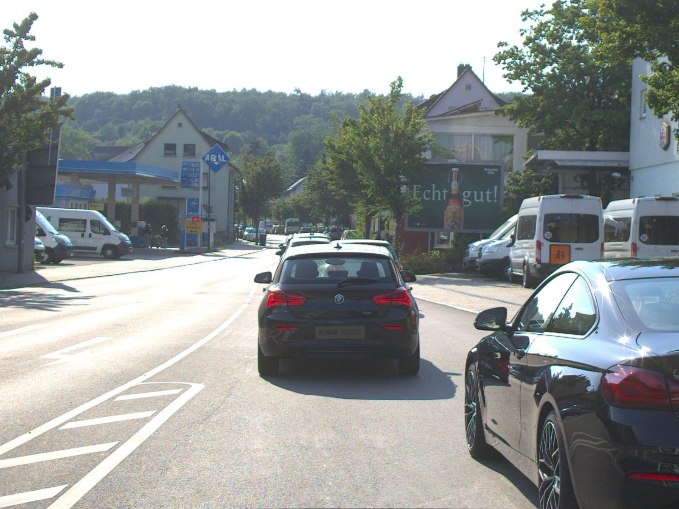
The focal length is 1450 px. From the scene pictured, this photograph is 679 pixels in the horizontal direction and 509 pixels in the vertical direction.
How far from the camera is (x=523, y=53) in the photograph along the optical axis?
57516 mm

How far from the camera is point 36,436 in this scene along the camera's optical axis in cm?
1090

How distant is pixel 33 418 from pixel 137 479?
3.36m

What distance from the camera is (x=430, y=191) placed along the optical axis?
187 ft

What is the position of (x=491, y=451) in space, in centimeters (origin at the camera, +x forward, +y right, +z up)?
(950, 99, -128)

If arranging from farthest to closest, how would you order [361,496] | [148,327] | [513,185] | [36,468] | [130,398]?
[513,185] > [148,327] > [130,398] > [36,468] > [361,496]

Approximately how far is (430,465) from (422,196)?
47647mm

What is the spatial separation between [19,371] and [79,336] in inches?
212

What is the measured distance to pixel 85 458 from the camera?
9.90m

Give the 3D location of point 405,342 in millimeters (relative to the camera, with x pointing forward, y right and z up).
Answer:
(14956, 684, -904)

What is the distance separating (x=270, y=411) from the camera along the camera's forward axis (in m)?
12.7

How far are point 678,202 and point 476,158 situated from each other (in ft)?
53.6

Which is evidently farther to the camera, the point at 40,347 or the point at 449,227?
the point at 449,227

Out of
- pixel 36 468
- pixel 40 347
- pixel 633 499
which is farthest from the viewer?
pixel 40 347

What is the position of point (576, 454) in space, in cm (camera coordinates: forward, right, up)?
(673, 110, -92)

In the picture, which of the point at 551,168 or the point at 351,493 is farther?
the point at 551,168

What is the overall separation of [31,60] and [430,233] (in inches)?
954

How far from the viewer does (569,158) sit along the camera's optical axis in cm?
5324

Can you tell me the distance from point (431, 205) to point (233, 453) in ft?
154

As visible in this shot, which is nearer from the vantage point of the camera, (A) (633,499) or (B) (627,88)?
(A) (633,499)

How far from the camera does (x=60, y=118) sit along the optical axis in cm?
4345

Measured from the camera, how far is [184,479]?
29.9ft

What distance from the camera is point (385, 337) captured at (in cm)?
1491
